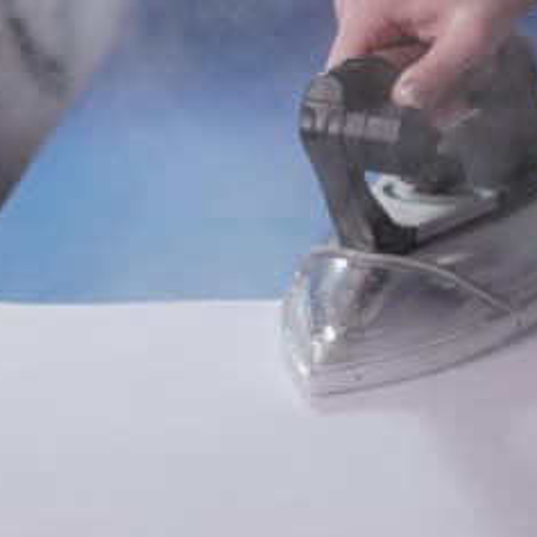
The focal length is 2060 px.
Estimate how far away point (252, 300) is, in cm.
116.5
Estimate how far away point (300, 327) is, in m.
1.10
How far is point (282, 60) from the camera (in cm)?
133.3
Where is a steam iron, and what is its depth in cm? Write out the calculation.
Location: (429, 227)
Opposite edges: (338, 390), (529, 46)
Size in the image = sqrt((529 - 338)**2 + (390 - 46)**2) = 393 px
Actual size ~ 21.0 cm
Depth = focal length * actual size / size in the image = 2060 * 21.0 / 393 = 110.1 cm
